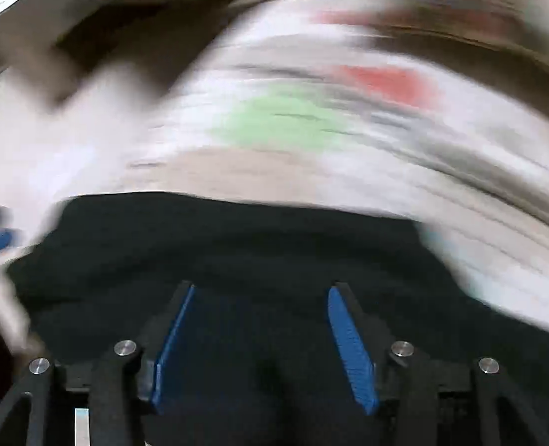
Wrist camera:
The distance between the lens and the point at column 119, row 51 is 92 cm.
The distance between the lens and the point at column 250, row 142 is 24 cm.
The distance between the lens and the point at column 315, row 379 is 16 cm.
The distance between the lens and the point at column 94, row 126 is 78 cm.
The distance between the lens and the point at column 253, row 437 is 14 cm.
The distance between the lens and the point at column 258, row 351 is 17 cm.
